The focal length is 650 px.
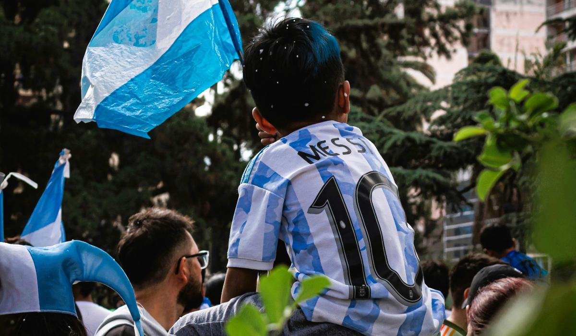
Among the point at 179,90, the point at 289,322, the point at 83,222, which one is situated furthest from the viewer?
the point at 83,222

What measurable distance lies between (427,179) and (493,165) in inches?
408

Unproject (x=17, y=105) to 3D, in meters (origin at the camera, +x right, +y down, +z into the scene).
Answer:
(-5.59, -1.28, 13.35)

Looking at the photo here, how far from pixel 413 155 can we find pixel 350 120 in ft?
4.46

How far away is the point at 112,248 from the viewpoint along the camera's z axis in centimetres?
1210

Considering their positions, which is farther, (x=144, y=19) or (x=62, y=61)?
(x=62, y=61)

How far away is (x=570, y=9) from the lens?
3164cm

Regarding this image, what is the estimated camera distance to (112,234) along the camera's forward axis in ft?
39.5

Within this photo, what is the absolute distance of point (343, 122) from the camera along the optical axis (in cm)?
171

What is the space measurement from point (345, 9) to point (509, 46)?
79.7 ft

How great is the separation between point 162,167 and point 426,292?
11.7 meters

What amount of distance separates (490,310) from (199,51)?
1497mm

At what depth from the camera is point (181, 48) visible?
7.39 feet

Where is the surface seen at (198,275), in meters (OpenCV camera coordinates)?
(-0.41, 0.49, 2.96)

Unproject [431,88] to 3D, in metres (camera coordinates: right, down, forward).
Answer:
(7.15, -3.95, 32.16)

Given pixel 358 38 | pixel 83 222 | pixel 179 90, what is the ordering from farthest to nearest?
pixel 358 38
pixel 83 222
pixel 179 90

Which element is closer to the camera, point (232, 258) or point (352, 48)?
point (232, 258)

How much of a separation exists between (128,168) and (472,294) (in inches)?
396

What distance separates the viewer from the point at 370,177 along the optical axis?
154cm

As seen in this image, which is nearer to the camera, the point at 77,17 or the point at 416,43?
the point at 77,17

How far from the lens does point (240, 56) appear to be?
2.25 m

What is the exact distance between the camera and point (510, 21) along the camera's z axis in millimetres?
35531

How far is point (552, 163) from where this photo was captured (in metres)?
0.26
